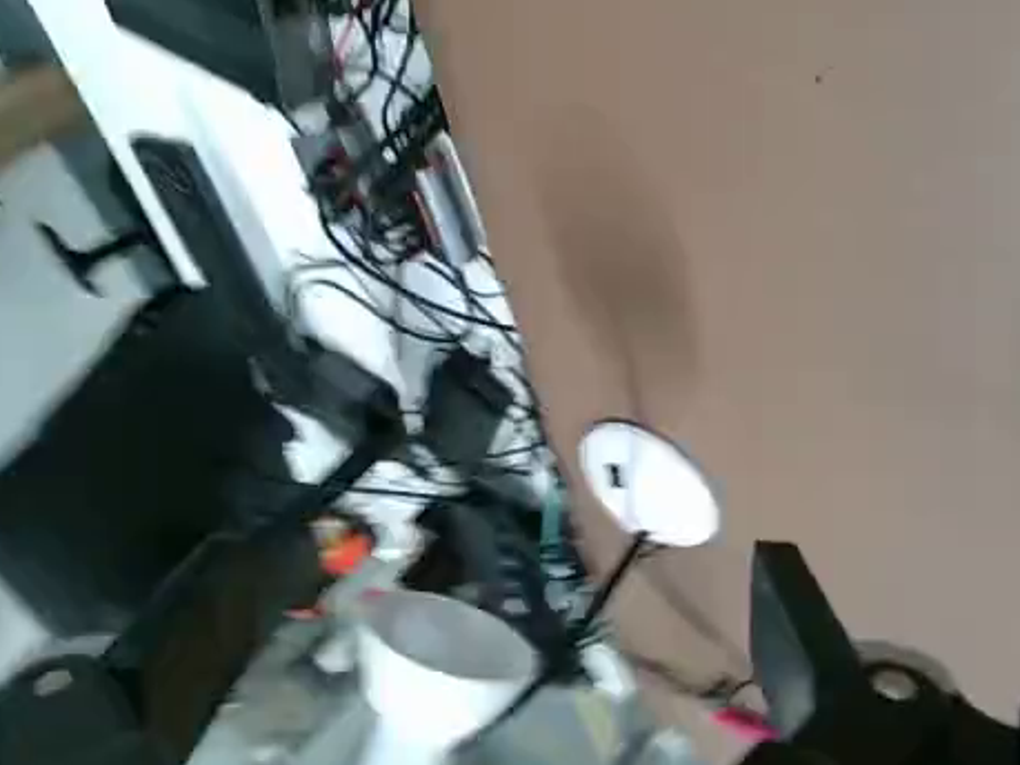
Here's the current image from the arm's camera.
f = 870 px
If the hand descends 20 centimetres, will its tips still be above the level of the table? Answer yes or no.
yes
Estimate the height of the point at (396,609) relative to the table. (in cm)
24.9 centimetres
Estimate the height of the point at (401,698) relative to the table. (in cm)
28.9 centimetres
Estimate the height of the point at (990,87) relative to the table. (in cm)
0.0 centimetres
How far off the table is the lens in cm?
40.0 centimetres
